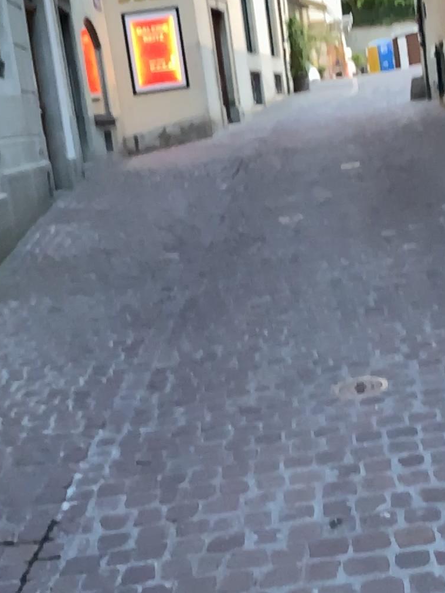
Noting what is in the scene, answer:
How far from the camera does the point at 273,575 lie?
2375 mm

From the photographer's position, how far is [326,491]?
109 inches

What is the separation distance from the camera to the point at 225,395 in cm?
368

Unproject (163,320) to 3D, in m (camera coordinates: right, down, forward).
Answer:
(-0.29, 0.12, 4.71)

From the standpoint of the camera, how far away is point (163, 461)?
320 centimetres

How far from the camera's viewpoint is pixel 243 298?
15.9 feet

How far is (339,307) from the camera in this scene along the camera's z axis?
4.53 meters

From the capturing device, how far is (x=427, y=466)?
2807mm

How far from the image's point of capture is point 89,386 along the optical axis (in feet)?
13.3

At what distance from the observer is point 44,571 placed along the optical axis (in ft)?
8.60
